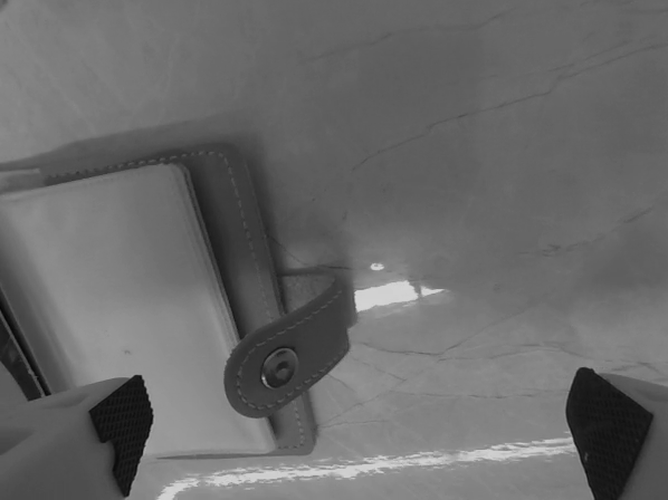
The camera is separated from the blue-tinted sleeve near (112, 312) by 5 inches.
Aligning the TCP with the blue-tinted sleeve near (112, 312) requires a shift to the left.
